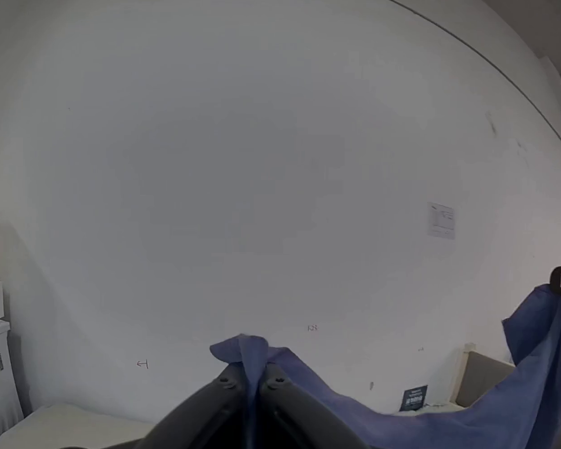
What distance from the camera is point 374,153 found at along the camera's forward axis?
109.9 centimetres

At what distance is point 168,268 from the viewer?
838mm

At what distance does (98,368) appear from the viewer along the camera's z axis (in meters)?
0.718

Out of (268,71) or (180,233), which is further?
(268,71)

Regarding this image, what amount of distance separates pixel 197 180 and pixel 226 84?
44.6 cm

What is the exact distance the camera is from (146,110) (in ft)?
2.884

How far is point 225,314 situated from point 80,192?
29.23 inches

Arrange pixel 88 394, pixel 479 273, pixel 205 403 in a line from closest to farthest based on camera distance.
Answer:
pixel 205 403 < pixel 88 394 < pixel 479 273

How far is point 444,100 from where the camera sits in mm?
1327

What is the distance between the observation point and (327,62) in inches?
43.86

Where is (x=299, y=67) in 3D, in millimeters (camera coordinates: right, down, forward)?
(103, -734, 1065)

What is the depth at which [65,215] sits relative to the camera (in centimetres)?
76.4

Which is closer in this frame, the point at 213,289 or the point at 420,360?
the point at 213,289

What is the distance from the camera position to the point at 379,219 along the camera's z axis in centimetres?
105.9

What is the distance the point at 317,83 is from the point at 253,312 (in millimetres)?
1026

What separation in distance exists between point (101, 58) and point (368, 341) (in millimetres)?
1786

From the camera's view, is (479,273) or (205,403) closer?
(205,403)

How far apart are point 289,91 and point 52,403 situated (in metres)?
1.766

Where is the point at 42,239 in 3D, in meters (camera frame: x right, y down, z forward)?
(-0.957, 0.031, 0.729)

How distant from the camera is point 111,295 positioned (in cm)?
77.5

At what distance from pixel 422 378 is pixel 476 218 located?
0.939 meters

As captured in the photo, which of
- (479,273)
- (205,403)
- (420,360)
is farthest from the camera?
(479,273)

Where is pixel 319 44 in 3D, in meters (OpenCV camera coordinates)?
(0.220, -0.933, 1.122)
